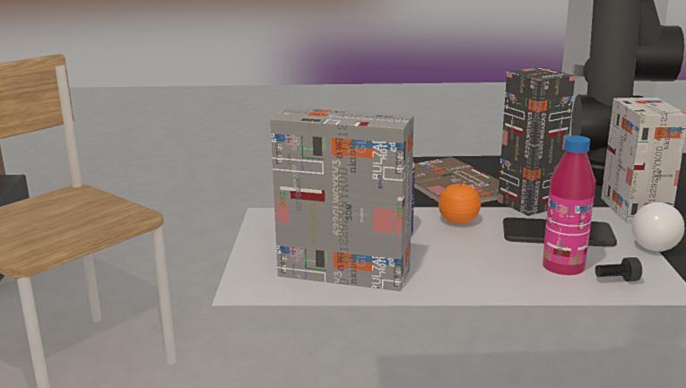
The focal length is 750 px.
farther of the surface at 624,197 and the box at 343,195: The surface at 624,197.
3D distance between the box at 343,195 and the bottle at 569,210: 284 mm.
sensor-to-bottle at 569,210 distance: 926 mm.
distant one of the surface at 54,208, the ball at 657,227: The surface at 54,208.
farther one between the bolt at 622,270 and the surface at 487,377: The surface at 487,377.
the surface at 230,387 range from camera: 2071 mm.
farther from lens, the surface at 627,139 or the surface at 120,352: The surface at 120,352.
